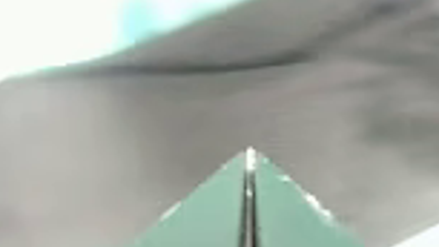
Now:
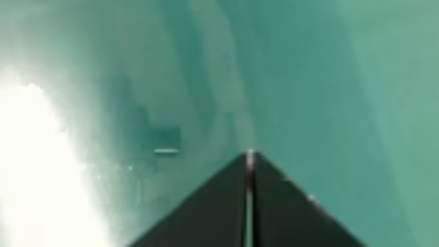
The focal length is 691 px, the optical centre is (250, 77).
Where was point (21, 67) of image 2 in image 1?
out of view
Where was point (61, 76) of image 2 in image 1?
out of view
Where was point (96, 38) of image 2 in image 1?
out of view
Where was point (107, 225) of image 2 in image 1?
out of view
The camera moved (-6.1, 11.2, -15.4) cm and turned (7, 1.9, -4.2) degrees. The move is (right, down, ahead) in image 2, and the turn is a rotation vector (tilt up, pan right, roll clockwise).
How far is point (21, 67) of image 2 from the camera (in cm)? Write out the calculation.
Match in image 1: out of view, so can't triangulate
Estimated depth ≈ 47.1 cm
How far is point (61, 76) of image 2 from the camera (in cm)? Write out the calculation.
Match in image 1: out of view, so can't triangulate
Estimated depth ≈ 47.4 cm
